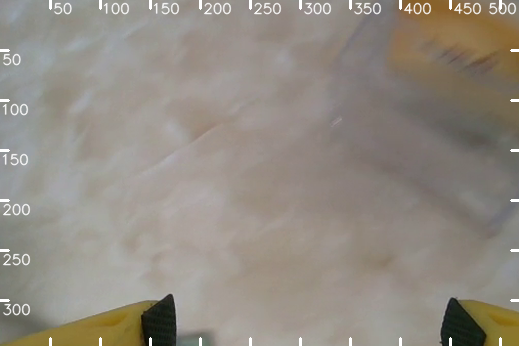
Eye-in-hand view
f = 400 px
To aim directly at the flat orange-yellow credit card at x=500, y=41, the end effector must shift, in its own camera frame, up.
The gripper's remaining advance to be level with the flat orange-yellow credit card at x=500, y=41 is 10 cm.
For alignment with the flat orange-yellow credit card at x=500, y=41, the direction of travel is right.
